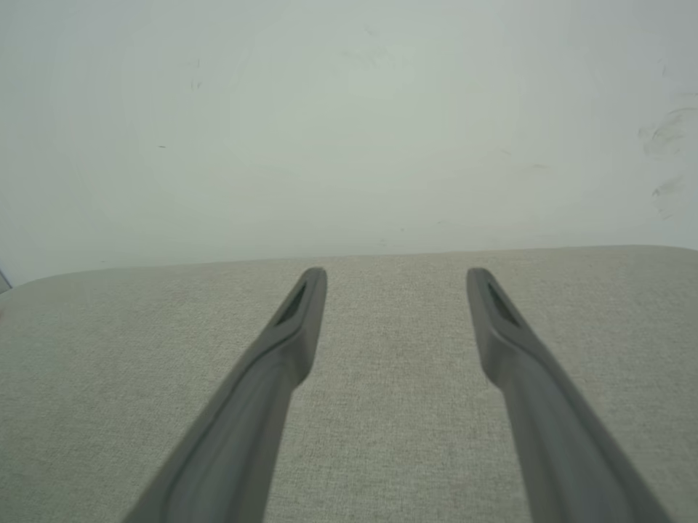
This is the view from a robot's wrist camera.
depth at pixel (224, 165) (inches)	26.3
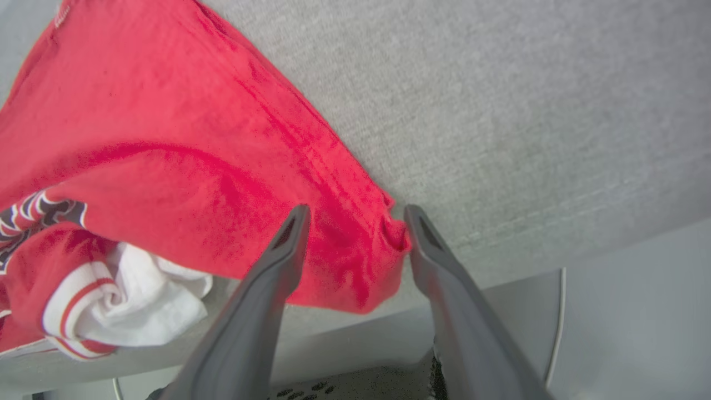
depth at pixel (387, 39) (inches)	4.8
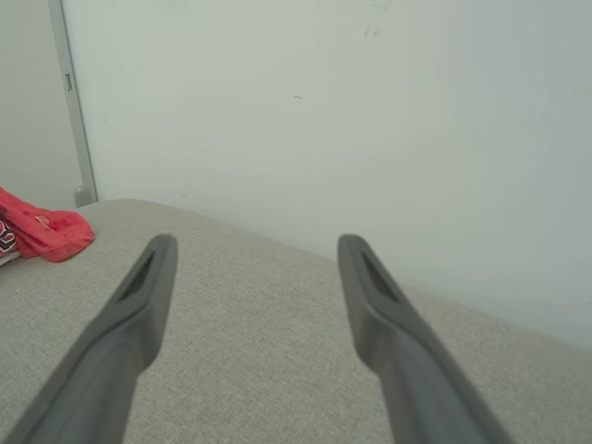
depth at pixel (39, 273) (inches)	16.7
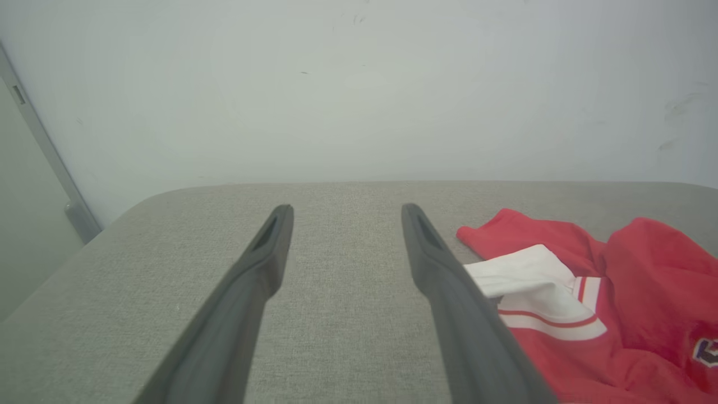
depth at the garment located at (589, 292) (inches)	9.3
